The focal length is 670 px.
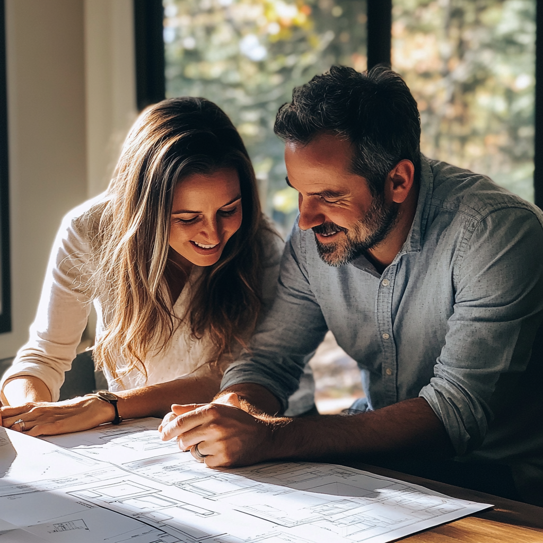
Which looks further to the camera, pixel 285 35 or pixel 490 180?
pixel 285 35

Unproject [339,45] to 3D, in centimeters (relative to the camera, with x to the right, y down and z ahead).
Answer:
(32, -107, 319)

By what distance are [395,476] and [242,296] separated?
67 cm

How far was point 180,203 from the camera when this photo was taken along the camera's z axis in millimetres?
1485

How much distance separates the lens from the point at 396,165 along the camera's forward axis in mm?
1418

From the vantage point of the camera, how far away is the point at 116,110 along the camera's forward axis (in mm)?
2895

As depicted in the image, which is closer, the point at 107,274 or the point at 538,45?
the point at 107,274

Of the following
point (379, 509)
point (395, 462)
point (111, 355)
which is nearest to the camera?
point (379, 509)

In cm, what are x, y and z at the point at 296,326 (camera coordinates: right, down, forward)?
(6, 13, 158)

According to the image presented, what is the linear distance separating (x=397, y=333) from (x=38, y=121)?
177cm

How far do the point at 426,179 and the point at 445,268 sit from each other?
21cm

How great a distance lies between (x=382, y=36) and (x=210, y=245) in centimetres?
137

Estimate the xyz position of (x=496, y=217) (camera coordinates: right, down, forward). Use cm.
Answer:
(44, -11, 132)

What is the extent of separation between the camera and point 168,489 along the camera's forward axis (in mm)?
995

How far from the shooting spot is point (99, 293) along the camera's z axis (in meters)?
1.63

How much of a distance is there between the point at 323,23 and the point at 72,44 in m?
1.18

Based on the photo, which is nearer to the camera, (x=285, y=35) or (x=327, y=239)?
(x=327, y=239)

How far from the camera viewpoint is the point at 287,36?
10.5 feet

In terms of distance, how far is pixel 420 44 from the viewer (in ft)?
9.57

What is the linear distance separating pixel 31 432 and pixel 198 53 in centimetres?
234

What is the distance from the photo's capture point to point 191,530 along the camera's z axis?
0.85m

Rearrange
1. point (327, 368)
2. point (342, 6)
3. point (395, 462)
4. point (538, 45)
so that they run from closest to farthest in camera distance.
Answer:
point (395, 462) < point (538, 45) < point (342, 6) < point (327, 368)

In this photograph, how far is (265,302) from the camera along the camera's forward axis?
1656 millimetres
